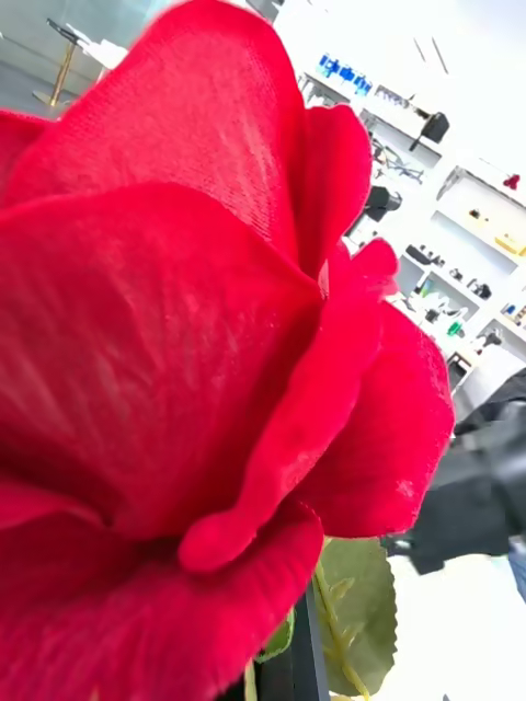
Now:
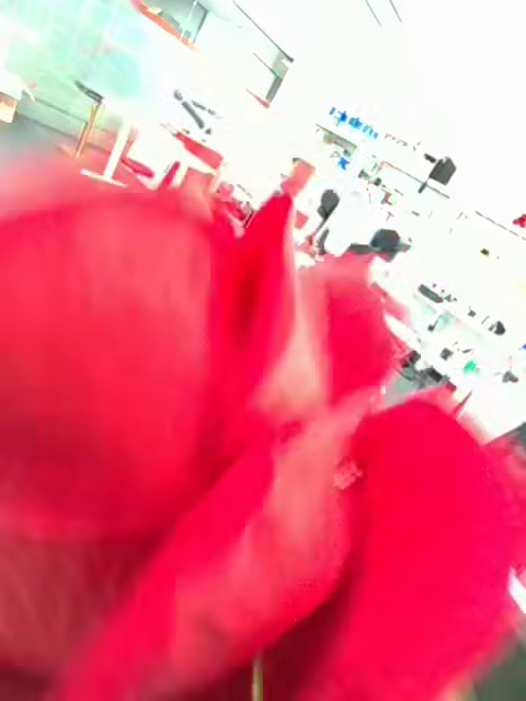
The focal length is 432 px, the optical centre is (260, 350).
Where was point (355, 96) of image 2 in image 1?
[347, 45]
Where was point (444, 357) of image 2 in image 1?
[429, 319]
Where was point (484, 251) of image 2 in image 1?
[474, 212]
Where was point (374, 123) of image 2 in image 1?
[366, 74]
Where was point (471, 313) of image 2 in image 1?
[458, 276]
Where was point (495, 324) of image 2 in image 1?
[481, 287]
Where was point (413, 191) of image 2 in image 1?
[405, 149]
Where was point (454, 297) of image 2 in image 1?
[441, 259]
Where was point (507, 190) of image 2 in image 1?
[500, 149]
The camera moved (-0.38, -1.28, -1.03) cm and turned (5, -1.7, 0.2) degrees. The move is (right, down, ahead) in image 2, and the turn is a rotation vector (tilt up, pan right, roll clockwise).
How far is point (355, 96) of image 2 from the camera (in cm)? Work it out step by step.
Same point in image 1: (347, 45)
Lens distortion: too large to triangulate
Depth by eye ≈ 465.5 cm
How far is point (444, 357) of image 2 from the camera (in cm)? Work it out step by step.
Same point in image 1: (429, 319)
Lens distortion: small
With the camera's turn undone = (429, 319) rotated by (-5, 1.7, -0.2) degrees = (443, 356)
Disparity in x = 443 − 444 = -1 px, too small to triangulate
Depth by eye ≈ 268.1 cm
